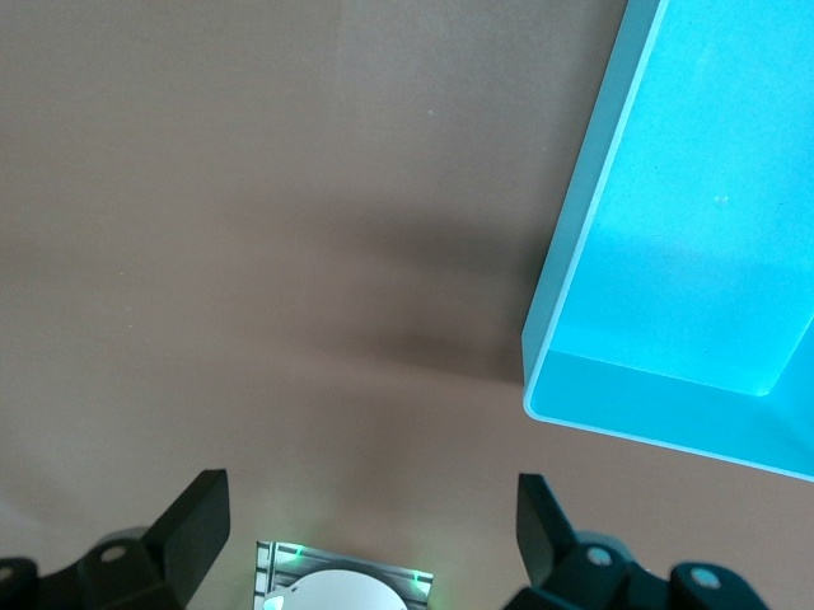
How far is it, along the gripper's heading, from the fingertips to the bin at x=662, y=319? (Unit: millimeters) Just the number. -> 242
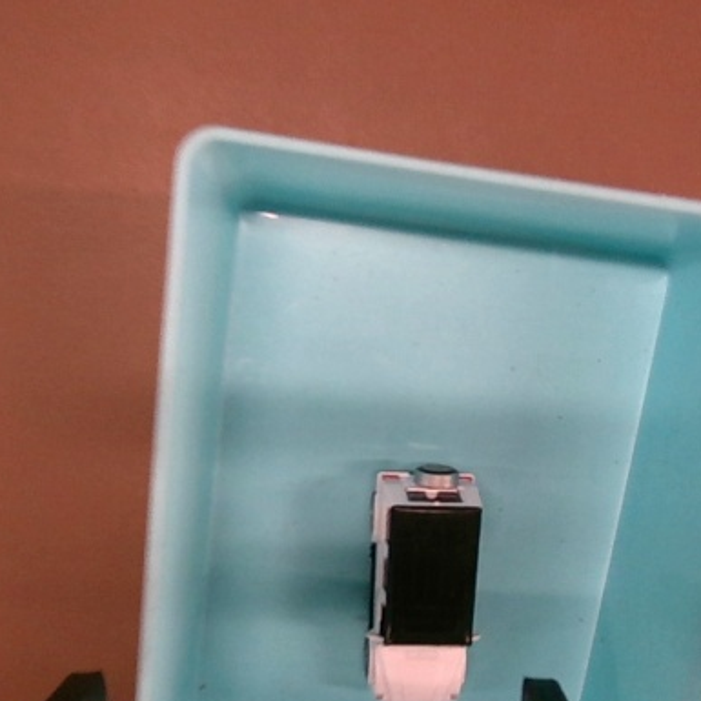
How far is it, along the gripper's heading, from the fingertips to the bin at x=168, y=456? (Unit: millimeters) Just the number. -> 110
